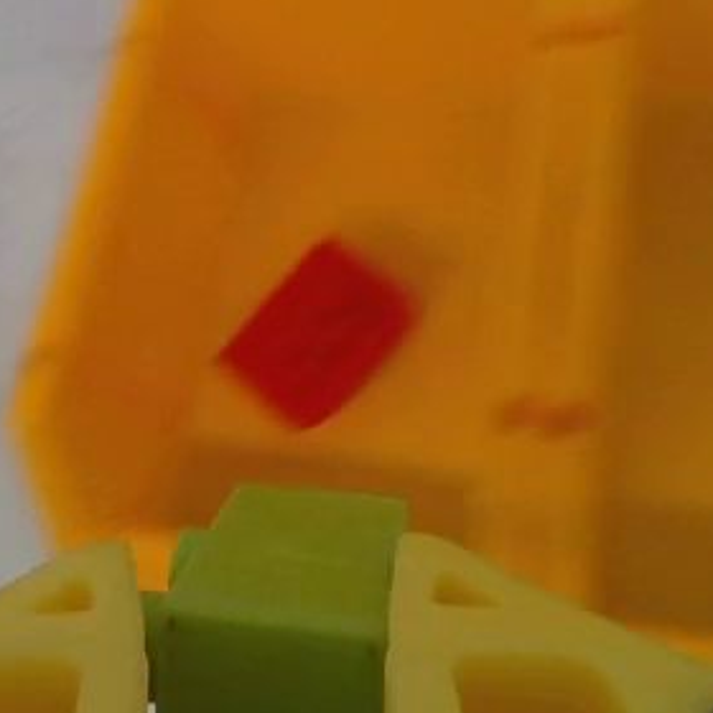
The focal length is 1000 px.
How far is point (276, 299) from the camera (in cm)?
28.1
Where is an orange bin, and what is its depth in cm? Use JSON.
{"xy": [709, 179], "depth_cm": 27.5}
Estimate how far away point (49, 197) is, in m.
0.359
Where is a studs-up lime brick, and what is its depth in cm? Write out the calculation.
Location: (273, 617)
Edges: (152, 655), (383, 675)
Apparent size = √((383 - 152)² + (675 - 655)²) = 232 px
Actual size ≈ 1.7 cm
Distance from the camera = focal length × actual size / apparent size = 1000 × 1.7 / 232 = 7.3 cm
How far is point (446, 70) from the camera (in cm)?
29.1
